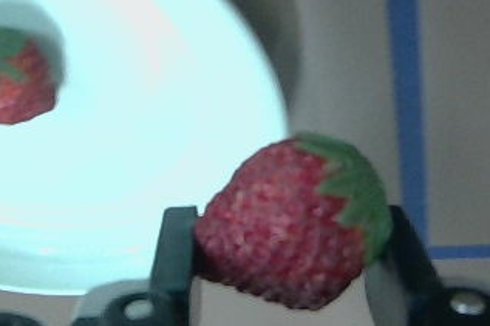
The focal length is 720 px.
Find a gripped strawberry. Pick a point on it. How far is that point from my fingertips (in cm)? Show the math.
Where the fingertips would meet: at (284, 244), depth ≈ 15.9 cm
Gripped strawberry: at (302, 218), depth ≈ 12.7 cm
Ahead = object depth - fingertip depth = 12.7 - 15.9 = -3.2 cm
Right of the fingertips ≈ 0.1 cm
Down from the fingertips ≈ -1.2 cm
Total distance = sqrt(ahead^2 + right^2 + down^2) = sqrt((-3.2)^2 + 0.1^2 + (-1.2)^2) = 3.4 cm
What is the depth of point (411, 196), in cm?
28.2
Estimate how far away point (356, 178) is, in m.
0.132
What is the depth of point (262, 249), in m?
0.128
